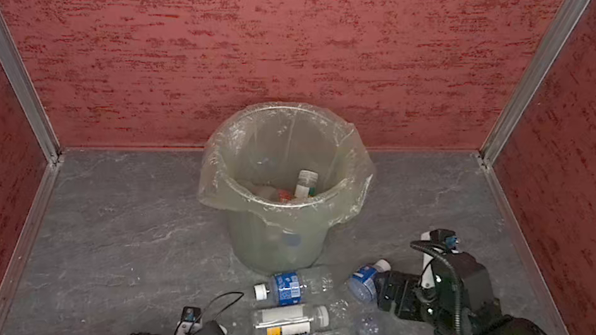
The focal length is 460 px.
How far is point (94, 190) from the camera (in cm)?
116.7
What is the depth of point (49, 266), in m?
1.032
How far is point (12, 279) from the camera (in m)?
1.050
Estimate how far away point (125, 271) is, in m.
1.012
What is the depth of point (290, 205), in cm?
76.6
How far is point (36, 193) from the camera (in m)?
1.217
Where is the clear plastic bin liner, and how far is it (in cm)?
(292, 168), 101.0 cm
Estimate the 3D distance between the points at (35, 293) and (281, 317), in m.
0.526
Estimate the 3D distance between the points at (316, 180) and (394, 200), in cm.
25.4
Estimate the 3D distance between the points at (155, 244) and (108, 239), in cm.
11.1
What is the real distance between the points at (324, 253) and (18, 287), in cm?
67.8
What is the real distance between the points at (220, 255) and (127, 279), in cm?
21.0
